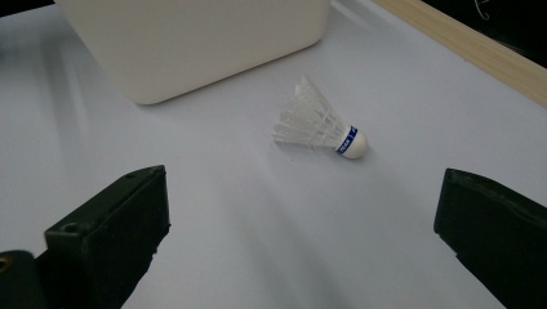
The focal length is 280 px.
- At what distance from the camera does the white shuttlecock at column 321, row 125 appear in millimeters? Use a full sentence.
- Relative to the camera, the white shuttlecock at column 321, row 125 sits at a depth of 231 millimeters.
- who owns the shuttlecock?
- Can't tell from the photo.
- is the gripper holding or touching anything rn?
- No, the jaws are open and empty.
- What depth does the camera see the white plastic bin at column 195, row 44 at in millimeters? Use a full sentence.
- Relative to the camera, the white plastic bin at column 195, row 44 sits at a depth of 252 millimeters.
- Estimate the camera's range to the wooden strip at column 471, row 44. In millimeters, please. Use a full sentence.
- From where the picture was taken, the wooden strip at column 471, row 44 is about 371 millimeters away.
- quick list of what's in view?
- A shuttlecock, a white bin, a white tabletop, a wooden edge strip and dark gripper jaws.
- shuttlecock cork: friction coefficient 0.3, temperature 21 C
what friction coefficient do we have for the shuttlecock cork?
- 0.3
